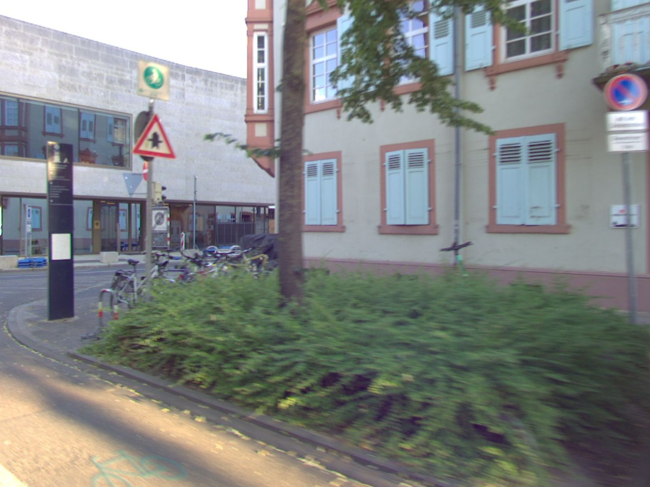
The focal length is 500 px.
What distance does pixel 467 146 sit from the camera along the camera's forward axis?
10.2 m

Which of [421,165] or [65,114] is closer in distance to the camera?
[421,165]

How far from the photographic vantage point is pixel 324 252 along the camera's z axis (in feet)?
41.3

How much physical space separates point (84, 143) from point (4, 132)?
528 centimetres

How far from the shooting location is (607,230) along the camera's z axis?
8726mm

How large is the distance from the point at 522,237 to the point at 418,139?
9.71ft

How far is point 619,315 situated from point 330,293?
308cm

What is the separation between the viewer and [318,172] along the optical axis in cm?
1259

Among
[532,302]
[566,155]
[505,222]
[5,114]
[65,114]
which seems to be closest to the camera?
[532,302]

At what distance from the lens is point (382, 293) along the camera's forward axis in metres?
5.68

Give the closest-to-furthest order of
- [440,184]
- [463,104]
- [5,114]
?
[463,104]
[440,184]
[5,114]

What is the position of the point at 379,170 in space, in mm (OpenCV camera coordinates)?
(1258, -1638, 11477)

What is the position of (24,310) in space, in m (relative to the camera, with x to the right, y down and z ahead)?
(-5.43, 1.18, 8.85)

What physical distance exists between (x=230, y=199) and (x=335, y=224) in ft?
61.2

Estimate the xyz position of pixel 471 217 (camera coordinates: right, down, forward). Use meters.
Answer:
(2.93, -0.52, 10.18)

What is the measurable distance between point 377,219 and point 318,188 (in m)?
1.86

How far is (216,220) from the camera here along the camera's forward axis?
53405 mm

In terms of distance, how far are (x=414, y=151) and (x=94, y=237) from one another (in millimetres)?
37609

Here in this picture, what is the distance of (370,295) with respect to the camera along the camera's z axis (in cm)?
641

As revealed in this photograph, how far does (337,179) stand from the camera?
12280 mm

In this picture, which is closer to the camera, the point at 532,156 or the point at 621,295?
the point at 621,295

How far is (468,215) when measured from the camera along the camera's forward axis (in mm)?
10198
